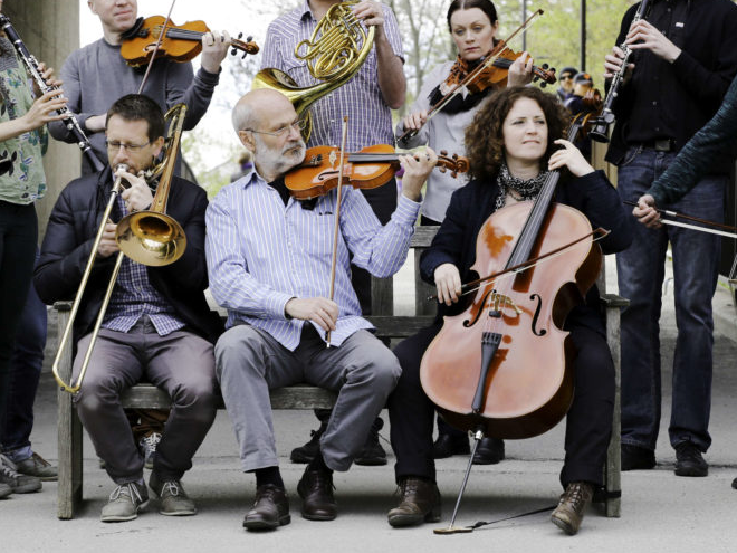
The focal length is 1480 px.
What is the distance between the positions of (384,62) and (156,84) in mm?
867

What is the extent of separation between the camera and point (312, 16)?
580 cm

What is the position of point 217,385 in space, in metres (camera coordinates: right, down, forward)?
(-0.49, 0.35, 4.77)

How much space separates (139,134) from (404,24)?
75.6 feet

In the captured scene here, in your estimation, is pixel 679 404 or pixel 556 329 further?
pixel 679 404

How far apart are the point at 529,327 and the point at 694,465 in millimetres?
1361

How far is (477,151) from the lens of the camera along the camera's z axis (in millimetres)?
4984

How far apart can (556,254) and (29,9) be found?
32.7ft

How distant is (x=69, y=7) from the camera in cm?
1659

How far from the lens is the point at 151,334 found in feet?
16.2

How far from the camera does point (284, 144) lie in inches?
194

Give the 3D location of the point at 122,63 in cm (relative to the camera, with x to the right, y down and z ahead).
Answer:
(-94, -81, 562)

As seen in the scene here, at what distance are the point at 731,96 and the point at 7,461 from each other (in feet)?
9.46

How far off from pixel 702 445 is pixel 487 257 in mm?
1431

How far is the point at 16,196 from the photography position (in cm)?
519

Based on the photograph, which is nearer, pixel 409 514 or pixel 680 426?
pixel 409 514

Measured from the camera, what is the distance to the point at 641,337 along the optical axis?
217 inches

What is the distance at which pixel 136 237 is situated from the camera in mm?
4755

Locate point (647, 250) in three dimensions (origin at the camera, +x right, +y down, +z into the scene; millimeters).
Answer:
(1032, -95, 5478)

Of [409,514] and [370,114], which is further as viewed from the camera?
[370,114]

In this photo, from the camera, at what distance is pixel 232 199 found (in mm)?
5000
